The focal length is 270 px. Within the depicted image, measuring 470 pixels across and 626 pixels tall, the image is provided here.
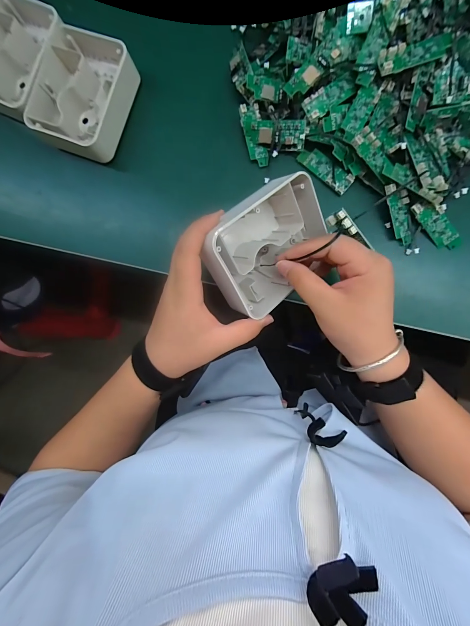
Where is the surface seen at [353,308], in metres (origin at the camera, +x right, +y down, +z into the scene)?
(0.099, -0.004, 0.226)

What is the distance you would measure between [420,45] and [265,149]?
173 mm

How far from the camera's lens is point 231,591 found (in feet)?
0.49

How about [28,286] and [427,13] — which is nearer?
[427,13]

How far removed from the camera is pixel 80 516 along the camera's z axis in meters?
0.19

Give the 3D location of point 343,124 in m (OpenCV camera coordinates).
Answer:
(0.120, -0.210, 0.301)

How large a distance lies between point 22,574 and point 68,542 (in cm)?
2.4

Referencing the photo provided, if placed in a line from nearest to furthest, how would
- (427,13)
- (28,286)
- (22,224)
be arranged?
(427,13)
(22,224)
(28,286)

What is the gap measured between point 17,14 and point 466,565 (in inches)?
27.52

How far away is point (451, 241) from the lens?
30.9 centimetres

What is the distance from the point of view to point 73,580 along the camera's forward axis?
15.2 centimetres

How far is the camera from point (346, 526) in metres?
0.17

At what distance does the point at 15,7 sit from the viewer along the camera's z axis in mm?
332

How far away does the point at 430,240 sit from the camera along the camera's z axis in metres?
0.31

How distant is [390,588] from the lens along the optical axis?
0.15 metres

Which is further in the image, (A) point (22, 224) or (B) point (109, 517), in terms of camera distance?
(A) point (22, 224)

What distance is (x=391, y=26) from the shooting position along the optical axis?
26.8cm

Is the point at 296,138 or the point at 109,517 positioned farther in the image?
the point at 296,138

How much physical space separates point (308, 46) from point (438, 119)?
6.26 inches

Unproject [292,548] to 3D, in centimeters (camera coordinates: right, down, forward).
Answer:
(3.6, 14.7, 16.9)

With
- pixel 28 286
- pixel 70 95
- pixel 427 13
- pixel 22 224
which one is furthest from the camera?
pixel 28 286

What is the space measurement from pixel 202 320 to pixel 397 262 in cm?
24.9

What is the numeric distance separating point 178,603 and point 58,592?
0.07 metres
